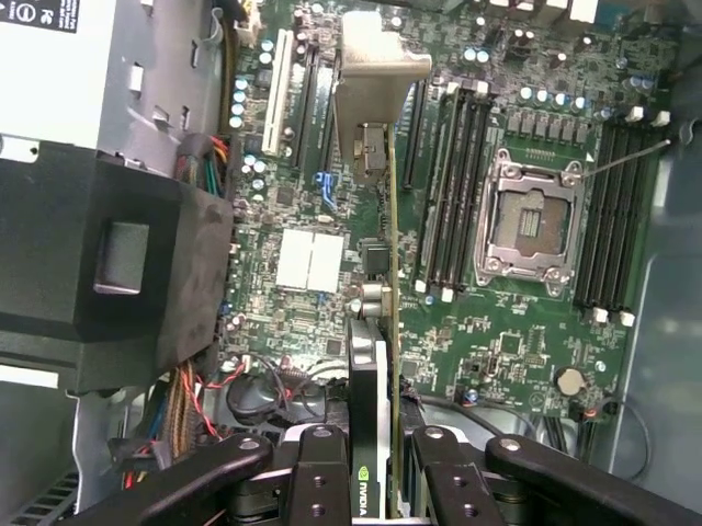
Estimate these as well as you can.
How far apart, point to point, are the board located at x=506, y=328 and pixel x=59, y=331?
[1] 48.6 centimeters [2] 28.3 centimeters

2

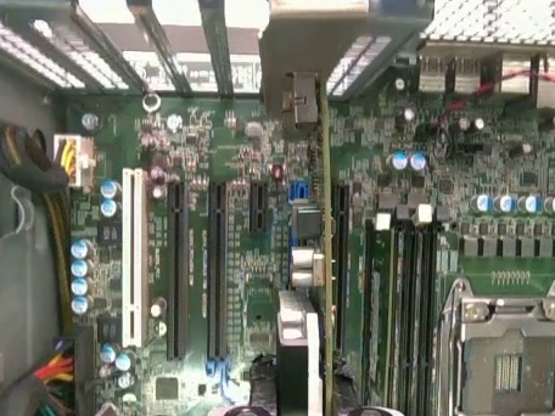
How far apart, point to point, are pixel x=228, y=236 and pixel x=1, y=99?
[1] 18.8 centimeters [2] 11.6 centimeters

2

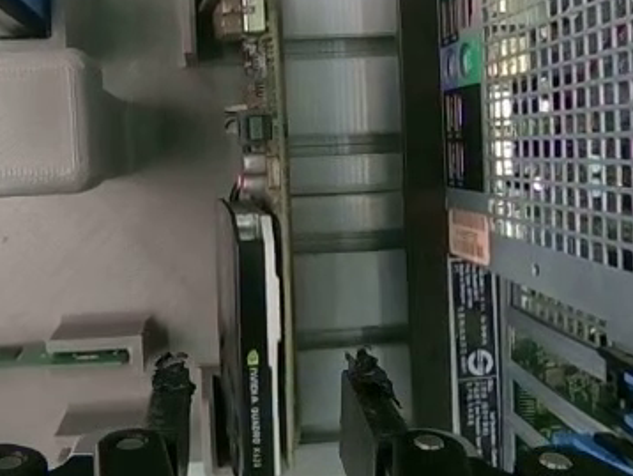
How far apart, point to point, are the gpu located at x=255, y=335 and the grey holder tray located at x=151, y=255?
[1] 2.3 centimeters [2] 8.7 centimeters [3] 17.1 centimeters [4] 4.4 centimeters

2

